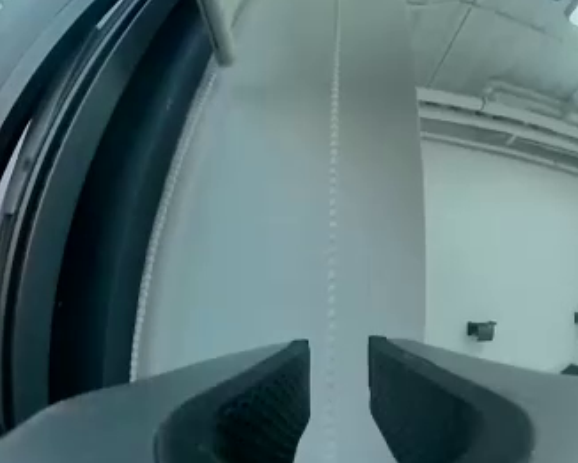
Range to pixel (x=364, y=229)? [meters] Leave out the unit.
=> 0.198
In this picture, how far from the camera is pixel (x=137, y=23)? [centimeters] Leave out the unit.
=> 18.7
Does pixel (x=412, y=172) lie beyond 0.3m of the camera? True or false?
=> False.
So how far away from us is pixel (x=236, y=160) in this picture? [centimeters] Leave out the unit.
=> 22.5
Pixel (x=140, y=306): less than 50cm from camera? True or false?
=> True.
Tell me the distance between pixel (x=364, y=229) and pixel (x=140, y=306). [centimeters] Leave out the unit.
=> 18.9
